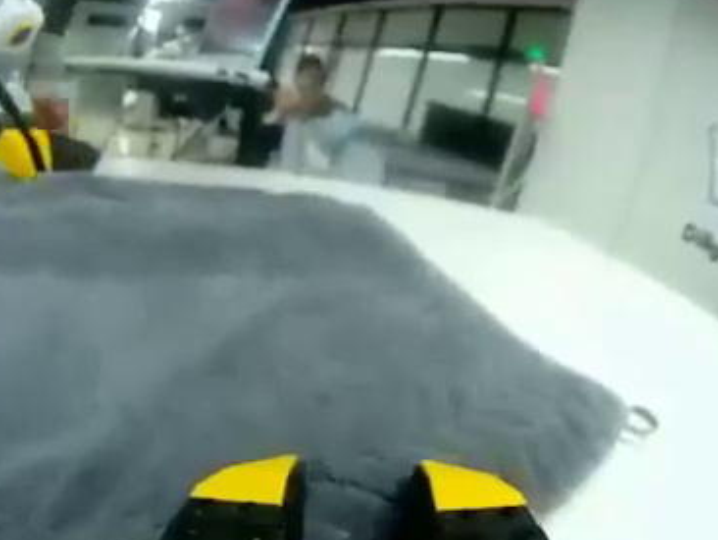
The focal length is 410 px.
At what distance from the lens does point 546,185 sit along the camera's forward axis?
2426 millimetres

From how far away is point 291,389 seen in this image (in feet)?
0.486

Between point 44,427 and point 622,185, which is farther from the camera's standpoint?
point 622,185

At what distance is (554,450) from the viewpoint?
144 mm

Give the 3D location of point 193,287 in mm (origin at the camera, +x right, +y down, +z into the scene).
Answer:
(-82, 9, 196)

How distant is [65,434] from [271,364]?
84 millimetres

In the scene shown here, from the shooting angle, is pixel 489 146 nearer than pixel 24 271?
No

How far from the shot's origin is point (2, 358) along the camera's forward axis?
0.107m

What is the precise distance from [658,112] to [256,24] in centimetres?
255.1

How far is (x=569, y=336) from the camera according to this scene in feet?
0.988

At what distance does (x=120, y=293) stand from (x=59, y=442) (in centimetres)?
9.3

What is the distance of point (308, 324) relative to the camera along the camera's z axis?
191mm

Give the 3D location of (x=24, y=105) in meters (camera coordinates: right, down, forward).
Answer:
(-0.311, -0.156, 0.273)

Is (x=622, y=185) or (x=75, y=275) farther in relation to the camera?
(x=622, y=185)

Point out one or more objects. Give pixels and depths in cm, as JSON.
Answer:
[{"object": "seated person", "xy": [312, 108], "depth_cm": 259.3}, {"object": "towel", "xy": [183, 354], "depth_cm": 15.0}]

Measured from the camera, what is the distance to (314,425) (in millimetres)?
134

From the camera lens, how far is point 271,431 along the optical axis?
127 mm

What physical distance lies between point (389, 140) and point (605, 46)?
5.100ft
